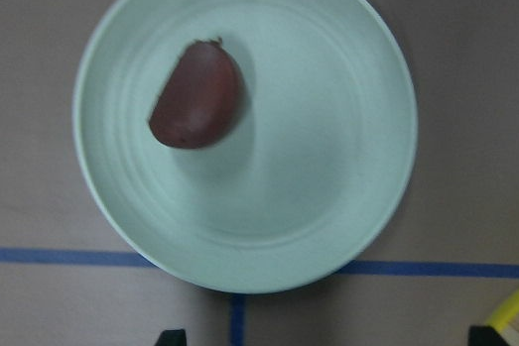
Is the pale green plate at (262, 211) within a radius of 0.07 metres around the gripper fingertips? Write 1 for yes and 0 for no.
=> 0
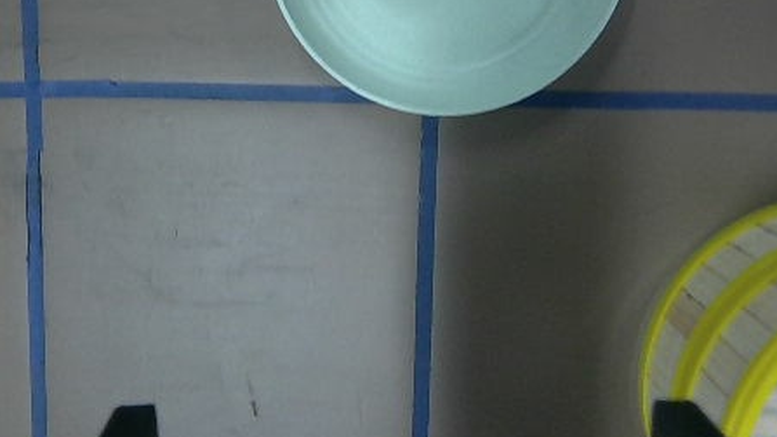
Is the pale green plate at (461, 25) within a radius of 0.2 metres around the gripper fingertips? Write 1 for yes and 0 for no.
=> 0
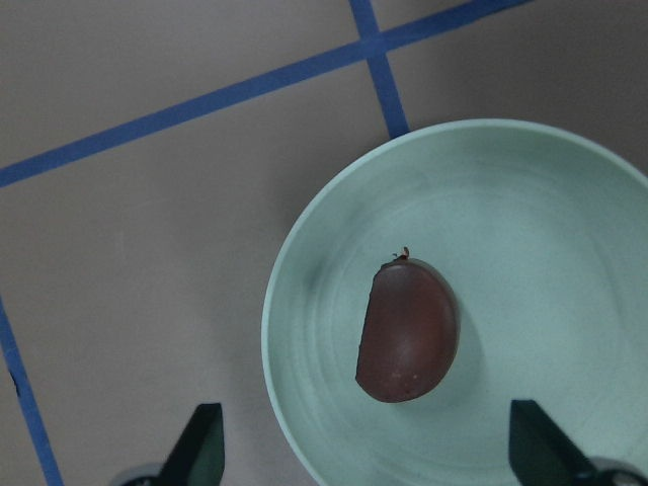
Is the pale green plate at (530, 215) within a radius of 0.078 metres around the gripper fingertips? Write 1 for yes and 0 for no.
=> 0
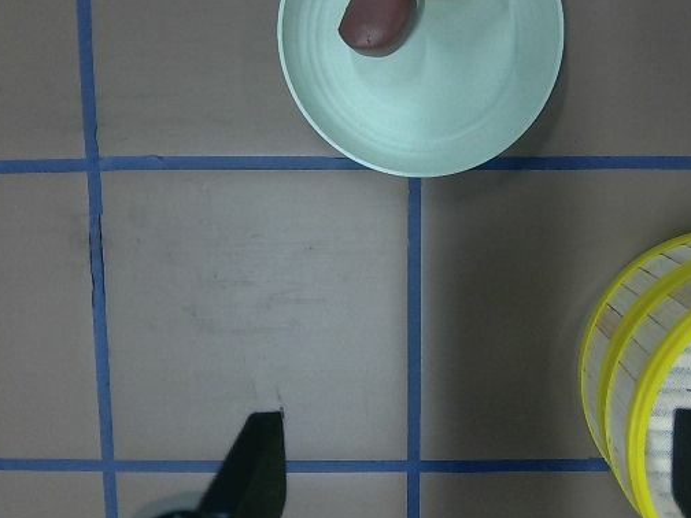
Is the pale green plate at (435, 108) within a radius of 0.15 metres around the gripper fingertips? Write 1 for yes and 0 for no.
=> 0
